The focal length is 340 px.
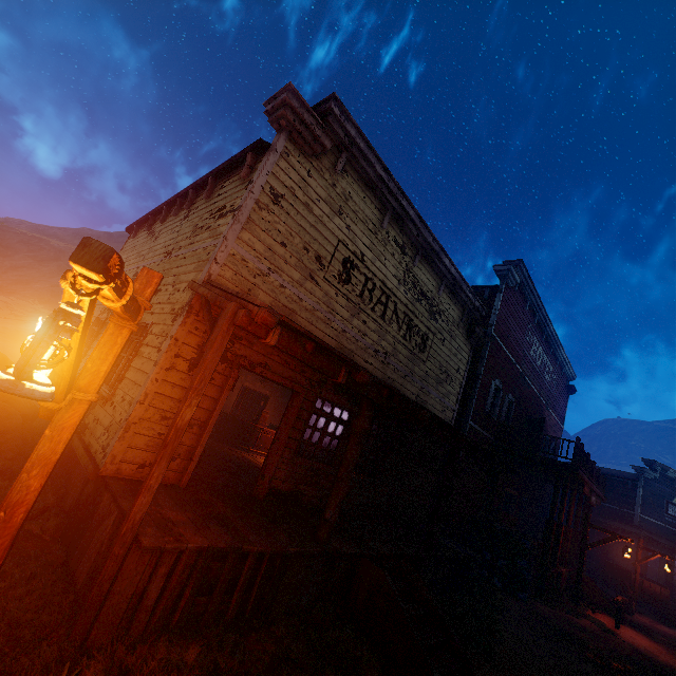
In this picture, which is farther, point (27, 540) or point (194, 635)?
point (27, 540)

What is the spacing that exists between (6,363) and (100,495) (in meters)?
4.74

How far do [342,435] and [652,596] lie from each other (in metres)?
20.8

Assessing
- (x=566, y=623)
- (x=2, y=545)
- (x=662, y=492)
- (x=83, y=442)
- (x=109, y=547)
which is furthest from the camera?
(x=662, y=492)

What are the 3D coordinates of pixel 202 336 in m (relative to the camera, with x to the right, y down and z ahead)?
(-2.27, -0.03, 5.66)

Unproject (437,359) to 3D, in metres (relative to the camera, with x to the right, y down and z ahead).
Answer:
(3.31, 0.72, 11.20)

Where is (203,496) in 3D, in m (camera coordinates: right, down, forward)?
(-2.17, 2.57, 5.46)

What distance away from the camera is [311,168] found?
704cm

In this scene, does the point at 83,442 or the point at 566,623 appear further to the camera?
the point at 566,623

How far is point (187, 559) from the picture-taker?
3795 mm

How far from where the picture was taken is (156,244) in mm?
9320

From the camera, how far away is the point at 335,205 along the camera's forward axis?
7590 millimetres

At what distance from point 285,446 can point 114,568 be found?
385cm

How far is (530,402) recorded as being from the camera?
19.0m

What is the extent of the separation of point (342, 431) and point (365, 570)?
3096 mm

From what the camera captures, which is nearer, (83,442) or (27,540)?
(27,540)

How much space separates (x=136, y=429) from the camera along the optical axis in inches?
200

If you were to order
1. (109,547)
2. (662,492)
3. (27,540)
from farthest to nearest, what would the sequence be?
(662,492) → (27,540) → (109,547)

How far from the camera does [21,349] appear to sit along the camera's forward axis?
1.44 m

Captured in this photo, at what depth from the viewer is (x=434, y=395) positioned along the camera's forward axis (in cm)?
1119

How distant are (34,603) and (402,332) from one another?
335 inches

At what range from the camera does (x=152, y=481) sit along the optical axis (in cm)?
354

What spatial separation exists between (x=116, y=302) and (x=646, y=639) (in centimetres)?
1943
